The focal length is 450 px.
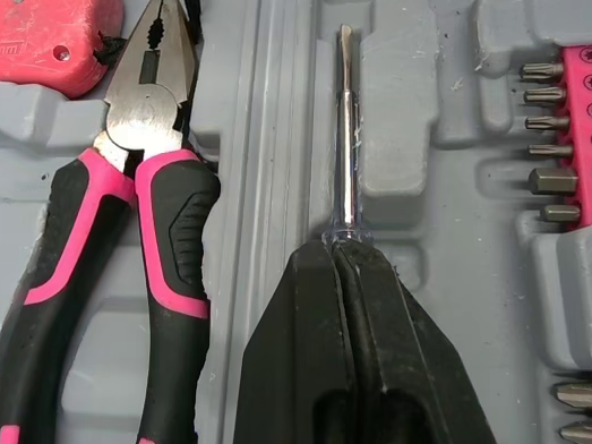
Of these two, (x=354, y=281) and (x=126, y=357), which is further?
(x=126, y=357)

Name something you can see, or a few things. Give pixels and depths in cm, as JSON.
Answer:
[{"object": "screwdriver", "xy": [345, 129], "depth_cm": 11.6}, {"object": "tape measure", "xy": [25, 8], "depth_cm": 14.0}]

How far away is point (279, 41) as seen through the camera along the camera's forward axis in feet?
0.40

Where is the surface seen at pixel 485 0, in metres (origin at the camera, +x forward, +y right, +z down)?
(0.116, 0.050, -0.059)

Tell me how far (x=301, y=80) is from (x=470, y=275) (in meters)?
0.07

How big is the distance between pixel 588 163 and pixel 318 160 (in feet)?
0.20

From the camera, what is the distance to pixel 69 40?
0.13 meters

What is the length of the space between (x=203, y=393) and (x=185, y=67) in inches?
3.47

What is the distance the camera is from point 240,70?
0.12m

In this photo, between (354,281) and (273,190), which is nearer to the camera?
(354,281)

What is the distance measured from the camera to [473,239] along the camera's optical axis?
0.359 feet

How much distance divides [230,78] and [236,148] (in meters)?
0.02

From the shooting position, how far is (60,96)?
0.447ft

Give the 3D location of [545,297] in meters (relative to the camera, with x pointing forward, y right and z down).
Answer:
(0.098, 0.055, 0.016)

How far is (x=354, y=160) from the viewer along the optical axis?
0.372ft

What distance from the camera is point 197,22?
133 mm

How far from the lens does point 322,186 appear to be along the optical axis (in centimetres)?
11.1
